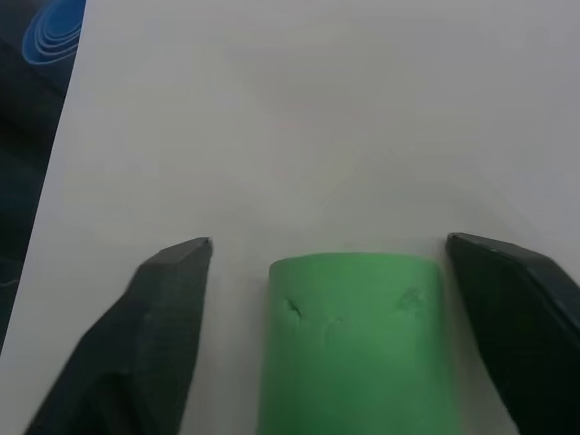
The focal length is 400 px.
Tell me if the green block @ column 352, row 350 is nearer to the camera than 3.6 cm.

Nope.

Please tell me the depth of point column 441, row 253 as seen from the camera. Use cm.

10.4 cm.

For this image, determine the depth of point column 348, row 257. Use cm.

8.3 cm.

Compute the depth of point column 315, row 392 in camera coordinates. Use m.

0.072 m.

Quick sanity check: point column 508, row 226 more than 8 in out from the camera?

Nope.

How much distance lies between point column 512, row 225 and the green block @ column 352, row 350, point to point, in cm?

5.8 cm.

